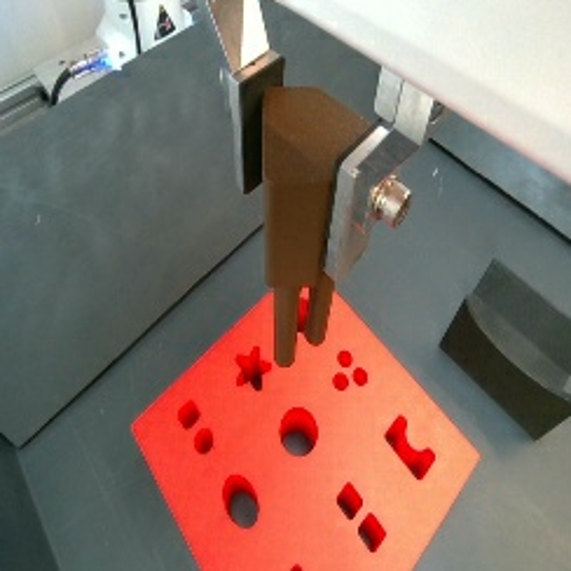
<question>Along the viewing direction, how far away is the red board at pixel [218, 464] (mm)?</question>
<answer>Roughly 323 millimeters.</answer>
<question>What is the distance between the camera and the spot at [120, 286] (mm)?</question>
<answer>It's roughly 404 millimeters from the lens.</answer>
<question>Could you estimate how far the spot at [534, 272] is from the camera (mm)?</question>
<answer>Its depth is about 487 millimeters.</answer>
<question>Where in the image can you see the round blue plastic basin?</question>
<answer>I'd need a view that shows the round blue plastic basin, and this one doesn't.</answer>
